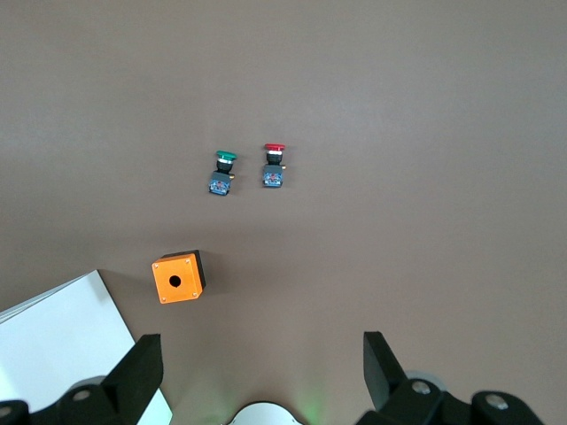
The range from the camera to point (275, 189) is 66 centimetres.
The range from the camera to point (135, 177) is 66 centimetres.
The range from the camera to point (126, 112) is 64 centimetres.
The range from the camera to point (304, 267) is 68 centimetres.
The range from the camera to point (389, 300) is 69 centimetres.
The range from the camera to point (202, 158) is 65 centimetres.
